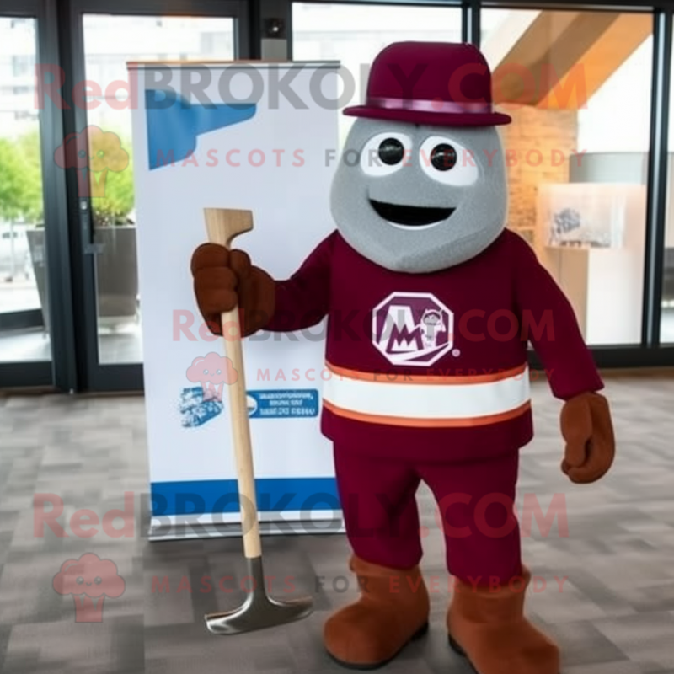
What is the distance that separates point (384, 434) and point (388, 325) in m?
0.25

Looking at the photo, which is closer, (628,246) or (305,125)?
(305,125)

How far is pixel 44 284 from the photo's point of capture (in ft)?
18.5

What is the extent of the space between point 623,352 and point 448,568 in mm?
4315

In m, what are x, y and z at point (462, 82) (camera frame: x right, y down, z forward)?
(0.28, -0.56, 2.09)

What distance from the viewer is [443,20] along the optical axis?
5.79 meters

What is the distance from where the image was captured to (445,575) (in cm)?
285

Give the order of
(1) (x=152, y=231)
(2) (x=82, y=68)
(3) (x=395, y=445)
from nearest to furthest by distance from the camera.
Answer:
1. (3) (x=395, y=445)
2. (1) (x=152, y=231)
3. (2) (x=82, y=68)

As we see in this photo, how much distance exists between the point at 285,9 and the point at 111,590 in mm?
3788

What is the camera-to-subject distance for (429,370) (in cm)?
212

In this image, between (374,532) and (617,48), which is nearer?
(374,532)

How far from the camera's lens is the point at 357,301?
220cm

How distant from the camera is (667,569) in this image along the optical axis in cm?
288

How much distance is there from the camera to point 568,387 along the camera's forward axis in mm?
2137

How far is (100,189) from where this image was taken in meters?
5.48

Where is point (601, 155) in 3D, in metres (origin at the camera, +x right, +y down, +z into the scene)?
(1.70, -1.17, 6.14)

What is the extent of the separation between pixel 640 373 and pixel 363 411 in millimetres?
4419

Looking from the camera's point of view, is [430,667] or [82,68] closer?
[430,667]

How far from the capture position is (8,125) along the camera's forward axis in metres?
5.43

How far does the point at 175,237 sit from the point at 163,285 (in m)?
0.16

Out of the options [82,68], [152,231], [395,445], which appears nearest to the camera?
[395,445]

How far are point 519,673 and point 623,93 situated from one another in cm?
481

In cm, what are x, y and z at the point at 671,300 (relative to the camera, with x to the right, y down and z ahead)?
(223, -24, 634)
